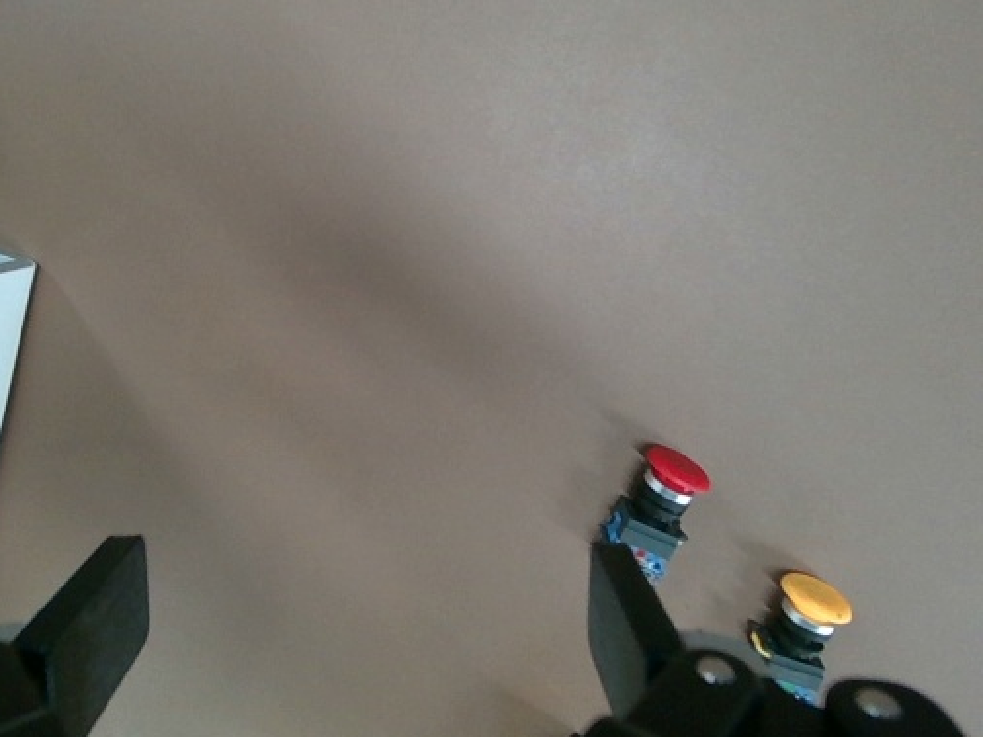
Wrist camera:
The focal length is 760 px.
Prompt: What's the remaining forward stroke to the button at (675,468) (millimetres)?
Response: It's 255 mm.

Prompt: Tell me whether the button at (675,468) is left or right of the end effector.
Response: Right.

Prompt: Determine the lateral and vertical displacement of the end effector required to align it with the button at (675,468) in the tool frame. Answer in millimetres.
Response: You'd move 155 mm right and 75 mm down.

